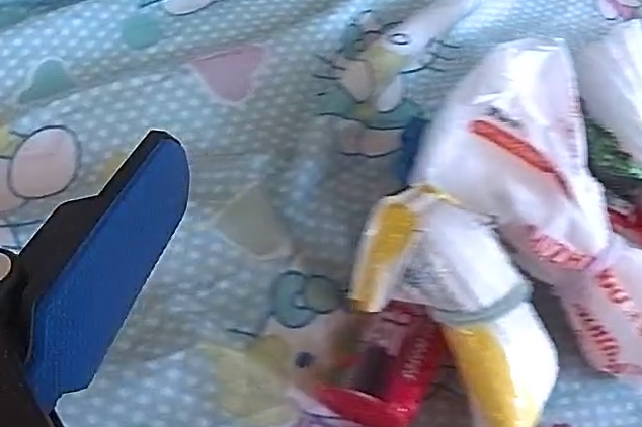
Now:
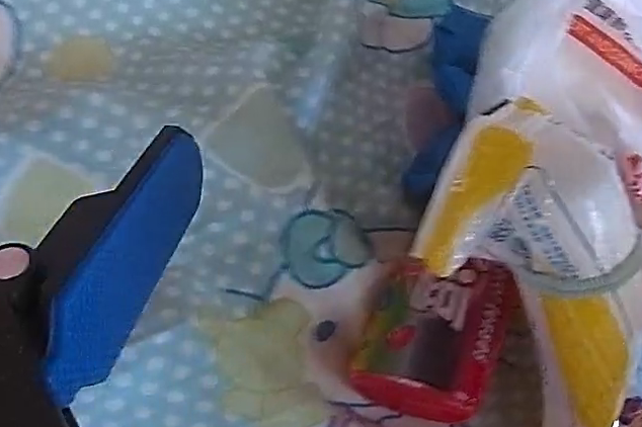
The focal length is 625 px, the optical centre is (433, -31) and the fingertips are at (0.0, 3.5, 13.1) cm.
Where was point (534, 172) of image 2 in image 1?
[422, 235]
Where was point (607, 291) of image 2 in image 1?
[487, 323]
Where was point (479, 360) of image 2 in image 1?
[408, 378]
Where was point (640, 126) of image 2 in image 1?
[536, 202]
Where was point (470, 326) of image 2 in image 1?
[402, 353]
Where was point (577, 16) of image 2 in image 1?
[480, 121]
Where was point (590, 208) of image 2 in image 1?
[471, 261]
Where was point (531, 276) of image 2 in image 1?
[439, 314]
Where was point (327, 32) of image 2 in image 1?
[307, 145]
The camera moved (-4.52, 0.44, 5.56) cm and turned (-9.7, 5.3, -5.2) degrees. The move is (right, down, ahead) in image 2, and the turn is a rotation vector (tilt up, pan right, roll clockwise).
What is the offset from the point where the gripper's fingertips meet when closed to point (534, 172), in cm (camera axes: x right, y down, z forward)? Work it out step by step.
Match in image 1: (422, 235)
Lens distortion: significant, but it mostly cancels in the depth
With the camera's turn undone = (422, 235) rotated by (9.7, -5.3, 5.2) degrees = (348, 114)
Shift in x = 348 - 534 = -186 px
Pixels from centre = 348 - 433 = -85 px
Depth = (focal length * move right - pixels from centre * move ahead) / shift = (625 * (-4.52) - (-85) * 5.56) / (-186) = (-2825 - (-472.6)) / (-186) = -2352.4 / (-186) = 12.6 cm
Right of the camera ~ 2.1 cm
Down from the camera ~ 4.3 cm
Offset = (right, down, depth) - fingertips = (2.1, 4.3, 12.6) - (0.0, 3.5, 13.1) = (2.1, 0.8, -0.5) cm
Between the fingers? maybe
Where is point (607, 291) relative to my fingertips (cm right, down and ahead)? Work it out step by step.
Match in image 1: (487, 323)
Lens distortion: too large to triangulate
Depth by eye ~ 11.9 cm
Right of the camera ~ 3.8 cm
Down from the camera ~ 7.0 cm
Offset = (right, down, depth) - fingertips = (3.8, 7.0, 11.9) - (0.0, 3.5, 13.1) = (3.8, 3.5, -1.2) cm
Between the fingers? no
